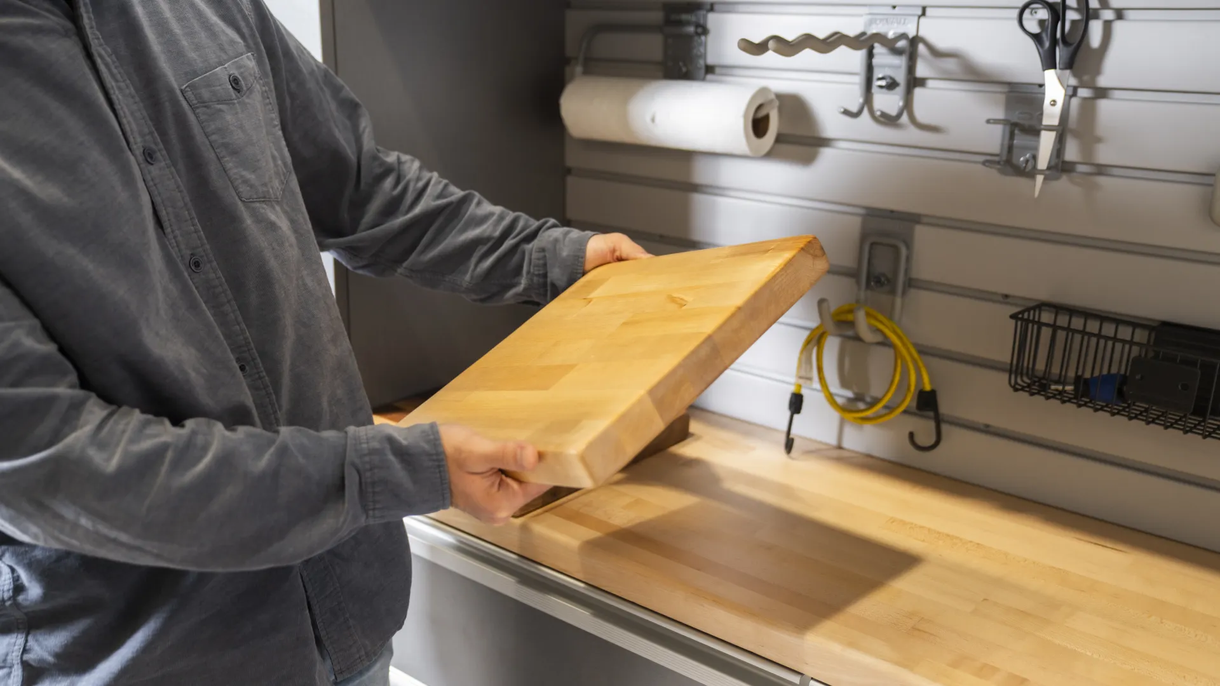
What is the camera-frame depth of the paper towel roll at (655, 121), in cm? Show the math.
Edges: (559, 103), (778, 123)
True size parallel to the image plane: about 31.9 cm
Size in pixels = sqrt((778 - 559)^2 + (123 - 103)^2) = 220 px
Focal length: about 1030 px
Depth = focal length * true size / size in pixels = 1030 * 31.9 / 220 = 149.3 cm
